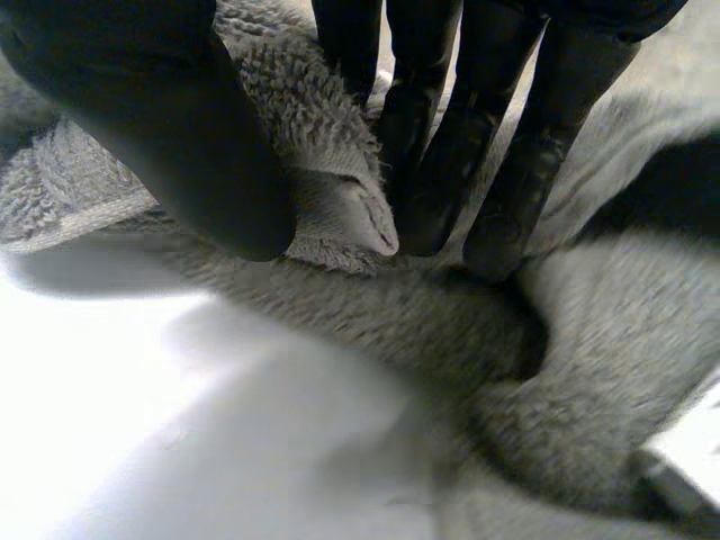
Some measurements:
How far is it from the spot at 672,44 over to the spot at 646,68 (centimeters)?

Approx. 3 cm

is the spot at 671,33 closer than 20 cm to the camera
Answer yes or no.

No

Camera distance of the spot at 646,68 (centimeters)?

Approx. 52 cm

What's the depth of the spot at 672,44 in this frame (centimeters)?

Approx. 50 cm

